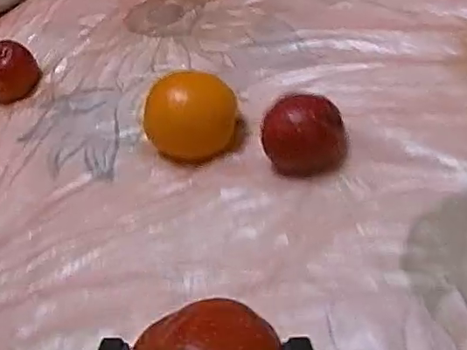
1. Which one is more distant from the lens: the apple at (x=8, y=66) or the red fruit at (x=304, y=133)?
The apple.
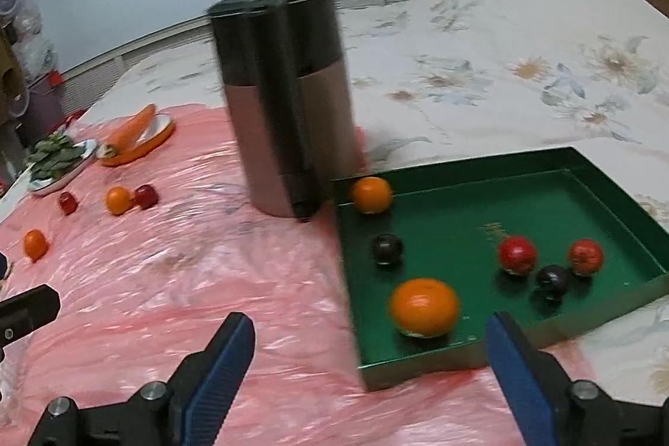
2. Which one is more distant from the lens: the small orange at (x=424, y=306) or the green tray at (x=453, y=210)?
The green tray.
